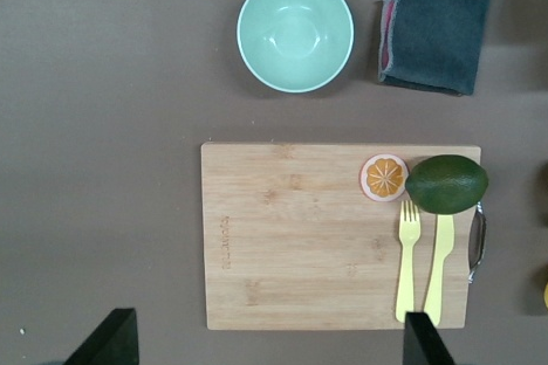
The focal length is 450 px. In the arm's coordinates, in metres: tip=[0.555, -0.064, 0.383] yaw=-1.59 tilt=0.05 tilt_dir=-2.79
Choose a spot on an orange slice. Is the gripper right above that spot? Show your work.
Orange slice: pixel (384, 172)
Spot straight below the gripper: (286, 156)
Offset right in the picture ≈ 0.114 m
Offset up in the picture ≈ -0.021 m
Picture right, in the arm's axes = (cos(yaw), sin(yaw)) = (cos(-1.59), sin(-1.59)) = (-0.019, -1.000)
Picture up, in the arm's axes = (-sin(yaw), cos(yaw)) = (1.000, -0.019)
Move = offset right * picture right + offset up * picture up = 0.114 * (-0.019, -1.000) + (-0.021) * (1.000, -0.019) = (-0.023, -0.114) m
Goal = tip + move = (0.555, -0.064) + (-0.023, -0.114) = (0.532, -0.178) m
Length of the move = sqrt((-0.023)^2 + (-0.114)^2) = 0.116 m
Lined up (within 0.02 m)? 0.116 >= 0.02, so no
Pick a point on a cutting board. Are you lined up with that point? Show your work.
Cutting board: pixel (303, 252)
Spot straight below the gripper: (286, 156)
Offset right in the picture ≈ 0.019 m
Offset up in the picture ≈ -0.120 m
Picture right, in the arm's axes = (cos(yaw), sin(yaw)) = (cos(-1.59), sin(-1.59)) = (-0.019, -1.000)
Picture up, in the arm's axes = (-sin(yaw), cos(yaw)) = (1.000, -0.019)
Move = offset right * picture right + offset up * picture up = 0.019 * (-0.019, -1.000) + (-0.120) * (1.000, -0.019) = (-0.120, -0.017) m
Goal = tip + move = (0.555, -0.064) + (-0.120, -0.017) = (0.435, -0.081) m
Length of the move = sqrt((-0.120)^2 + (-0.017)^2) = 0.121 m
Lined up (within 0.02 m)? 0.121 >= 0.02, so no
